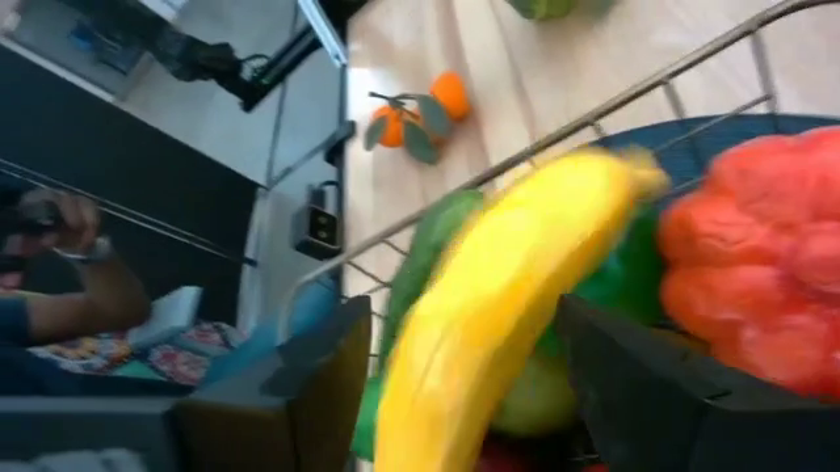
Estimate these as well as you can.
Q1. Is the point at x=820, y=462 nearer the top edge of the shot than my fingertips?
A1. No.

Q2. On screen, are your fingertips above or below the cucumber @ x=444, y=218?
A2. In the photo, the fingertips are below the cucumber @ x=444, y=218.

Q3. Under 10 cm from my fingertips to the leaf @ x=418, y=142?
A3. No.

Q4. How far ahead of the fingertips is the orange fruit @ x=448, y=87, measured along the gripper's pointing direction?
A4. It's 31.4 cm.

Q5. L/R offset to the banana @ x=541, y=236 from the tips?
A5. 2.1 cm to the right or so.

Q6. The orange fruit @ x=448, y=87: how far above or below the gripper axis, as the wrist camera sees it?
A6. Estimate: 4.9 cm up.

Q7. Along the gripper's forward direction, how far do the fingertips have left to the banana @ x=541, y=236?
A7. Around 1.0 cm to go.

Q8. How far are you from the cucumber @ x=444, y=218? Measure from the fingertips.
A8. Around 7.0 cm to the cucumber @ x=444, y=218.

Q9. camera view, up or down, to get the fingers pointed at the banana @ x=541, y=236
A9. Direction: up.

